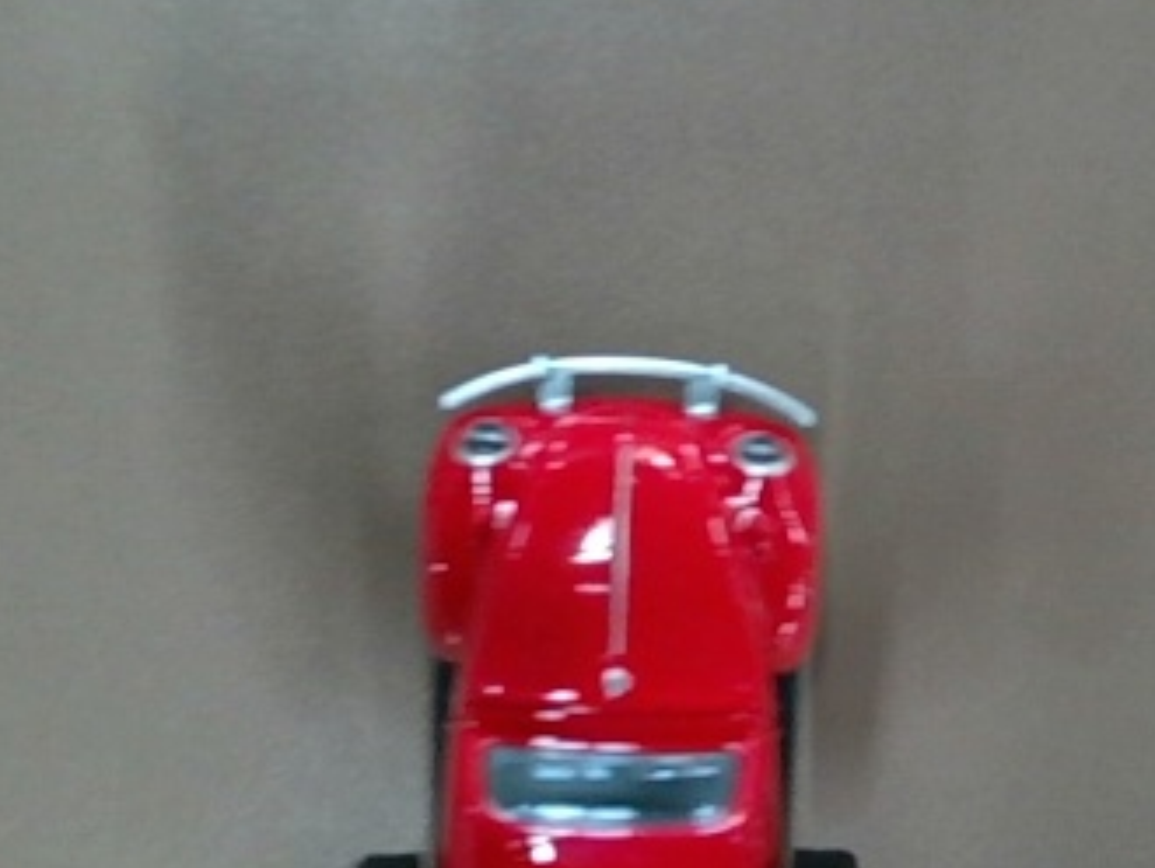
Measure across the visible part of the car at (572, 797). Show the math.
Physical size ≈ 3.7 cm
Edges: (438, 795), (784, 802)
Size in pixels = sqrt((784 - 438)^2 + (802 - 795)^2) = 346 px
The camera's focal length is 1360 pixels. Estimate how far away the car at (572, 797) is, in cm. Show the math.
Distance = focal length * physical size / size in pixels = 1360 * 3.7 / 346 = 14.5 cm
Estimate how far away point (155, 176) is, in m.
0.161
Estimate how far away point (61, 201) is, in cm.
16.1
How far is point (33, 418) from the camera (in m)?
0.163
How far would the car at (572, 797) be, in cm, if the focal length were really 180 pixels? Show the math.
Distance = focal length * physical size / size in pixels = 180 * 3.7 / 346 = 1.9 cm
